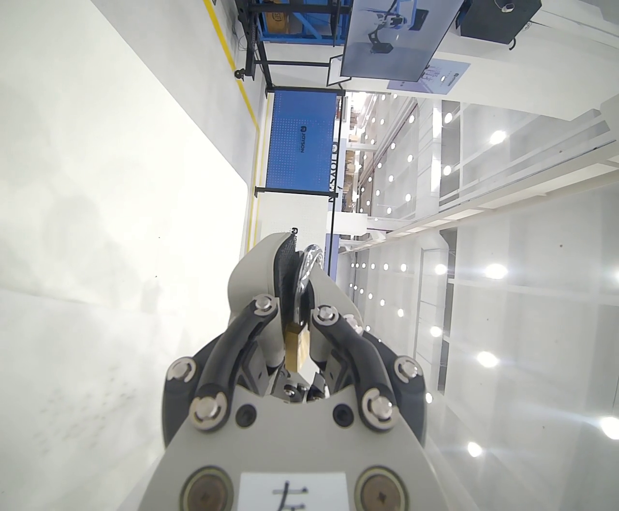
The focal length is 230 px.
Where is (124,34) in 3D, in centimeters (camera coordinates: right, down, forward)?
(-77.6, -96.8, 91.1)

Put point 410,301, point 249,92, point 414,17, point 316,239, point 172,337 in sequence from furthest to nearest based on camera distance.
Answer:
point 410,301 → point 316,239 → point 249,92 → point 414,17 → point 172,337

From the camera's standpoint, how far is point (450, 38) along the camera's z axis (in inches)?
97.83

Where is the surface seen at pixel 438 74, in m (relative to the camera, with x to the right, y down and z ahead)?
(1.766, -2.313, 2.800)

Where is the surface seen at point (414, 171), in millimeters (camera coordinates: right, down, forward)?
(3621, -2667, 7294)

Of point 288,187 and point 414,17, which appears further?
point 288,187

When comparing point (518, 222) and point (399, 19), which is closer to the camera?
point (399, 19)

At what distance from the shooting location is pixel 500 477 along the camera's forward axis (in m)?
4.810

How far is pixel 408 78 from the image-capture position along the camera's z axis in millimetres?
2291

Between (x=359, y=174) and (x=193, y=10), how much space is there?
7.498 m

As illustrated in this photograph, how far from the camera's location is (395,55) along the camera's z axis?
2.060 meters

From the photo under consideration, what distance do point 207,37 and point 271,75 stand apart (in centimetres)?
181.6

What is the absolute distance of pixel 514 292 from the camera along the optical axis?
17.100ft

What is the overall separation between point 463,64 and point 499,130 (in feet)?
11.834

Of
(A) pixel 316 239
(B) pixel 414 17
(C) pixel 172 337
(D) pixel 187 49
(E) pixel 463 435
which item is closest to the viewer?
(C) pixel 172 337

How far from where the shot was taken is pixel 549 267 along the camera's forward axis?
4.736m

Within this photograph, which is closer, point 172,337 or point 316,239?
point 172,337

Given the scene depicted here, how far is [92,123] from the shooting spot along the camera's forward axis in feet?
0.677

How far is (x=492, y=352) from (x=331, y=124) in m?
6.425

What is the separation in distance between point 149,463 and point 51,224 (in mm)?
417

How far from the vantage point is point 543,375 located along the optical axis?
14.769ft

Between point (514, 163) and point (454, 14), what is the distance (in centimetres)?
489.3

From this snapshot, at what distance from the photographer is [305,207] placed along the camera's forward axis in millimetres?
3352
